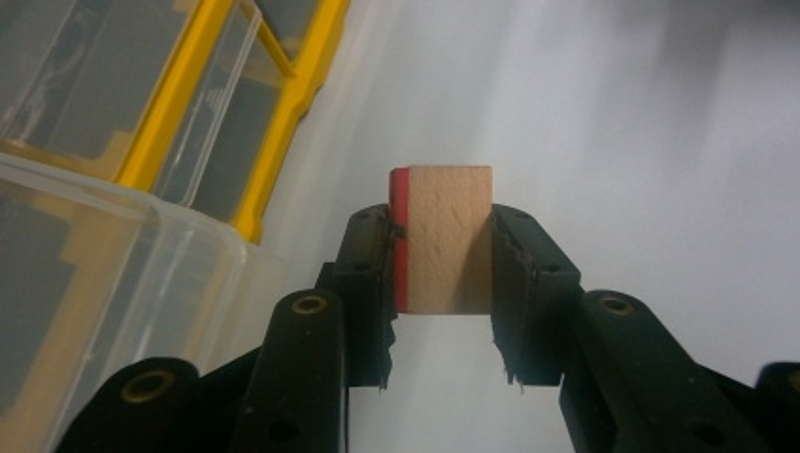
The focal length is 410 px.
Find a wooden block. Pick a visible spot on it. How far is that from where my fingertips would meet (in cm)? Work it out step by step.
Where the fingertips would meet: pixel (435, 254), depth: about 11.4 cm
Wooden block: pixel (440, 195), depth: about 8.6 cm
Ahead = object depth - fingertip depth = 8.6 - 11.4 = -2.8 cm
Right of the fingertips: about -0.1 cm
Down from the fingertips: about -1.4 cm
Straight-line distance = sqrt(ahead^2 + right^2 + down^2) = sqrt((-2.8)^2 + (-0.1)^2 + (-1.4)^2) = 3.1 cm
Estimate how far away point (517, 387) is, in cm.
24.9
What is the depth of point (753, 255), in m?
0.251
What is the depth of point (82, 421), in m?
0.049
